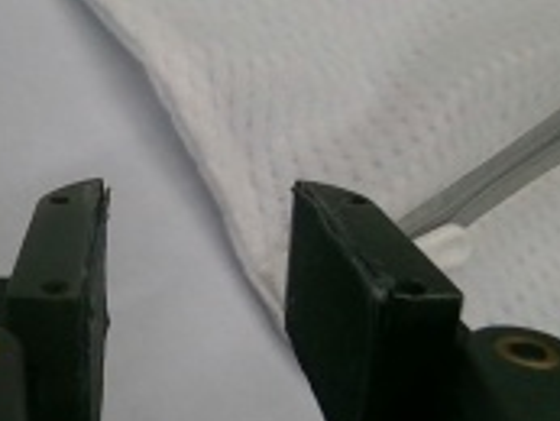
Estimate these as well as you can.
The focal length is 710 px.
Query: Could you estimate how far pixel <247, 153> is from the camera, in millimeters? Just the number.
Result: 177
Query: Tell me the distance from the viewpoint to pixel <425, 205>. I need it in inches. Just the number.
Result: 7.7
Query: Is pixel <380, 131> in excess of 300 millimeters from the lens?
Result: No
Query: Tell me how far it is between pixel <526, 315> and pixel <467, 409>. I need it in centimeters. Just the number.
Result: 12.9
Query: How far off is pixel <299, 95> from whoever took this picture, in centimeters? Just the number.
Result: 19.2
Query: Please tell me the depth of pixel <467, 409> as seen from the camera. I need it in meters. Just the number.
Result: 0.076
